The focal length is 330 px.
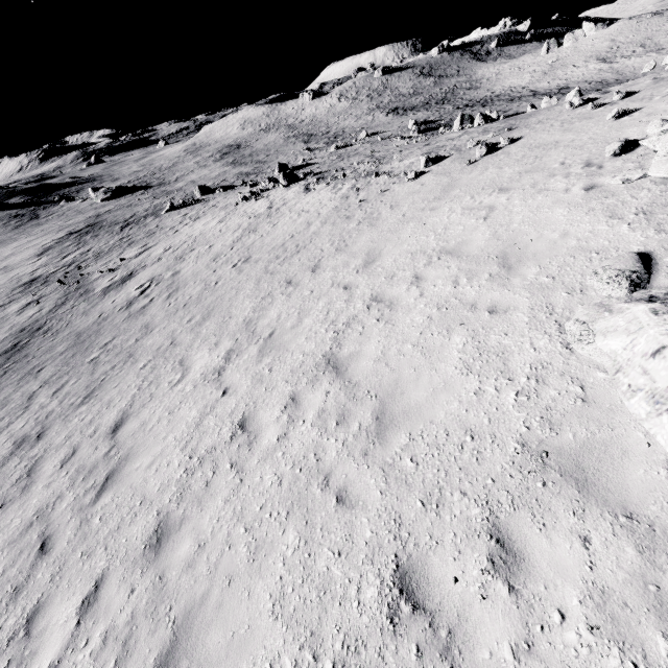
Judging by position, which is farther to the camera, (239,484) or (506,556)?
(239,484)

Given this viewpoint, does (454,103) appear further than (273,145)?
No

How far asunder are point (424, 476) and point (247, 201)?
28.4 metres

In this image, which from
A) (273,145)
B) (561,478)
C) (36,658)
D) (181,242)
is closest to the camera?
(561,478)

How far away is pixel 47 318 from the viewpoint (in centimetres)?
1722

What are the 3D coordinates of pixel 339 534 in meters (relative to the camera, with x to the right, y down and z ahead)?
(0.07, 2.62, 4.36)

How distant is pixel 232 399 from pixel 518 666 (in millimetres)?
6170

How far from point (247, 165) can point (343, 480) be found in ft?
203

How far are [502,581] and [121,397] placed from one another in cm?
971

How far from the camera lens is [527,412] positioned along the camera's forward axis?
4496mm

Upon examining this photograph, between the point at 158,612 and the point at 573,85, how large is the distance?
69.1m

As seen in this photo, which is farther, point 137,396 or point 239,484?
point 137,396

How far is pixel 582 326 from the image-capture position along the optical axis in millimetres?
4867

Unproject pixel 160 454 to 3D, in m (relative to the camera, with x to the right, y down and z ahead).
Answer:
(-3.64, 2.52, 6.99)

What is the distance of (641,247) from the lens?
219 inches

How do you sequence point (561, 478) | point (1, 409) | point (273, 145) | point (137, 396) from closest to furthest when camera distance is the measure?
point (561, 478), point (137, 396), point (1, 409), point (273, 145)

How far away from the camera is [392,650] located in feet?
10.9

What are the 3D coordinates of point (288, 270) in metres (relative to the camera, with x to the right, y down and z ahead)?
(-1.62, -2.26, 11.93)

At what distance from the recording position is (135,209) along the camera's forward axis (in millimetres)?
46094

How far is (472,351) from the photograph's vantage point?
18.7 ft

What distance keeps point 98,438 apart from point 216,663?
248 inches

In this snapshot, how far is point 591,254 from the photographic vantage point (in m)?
6.01

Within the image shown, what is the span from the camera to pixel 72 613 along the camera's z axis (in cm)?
500
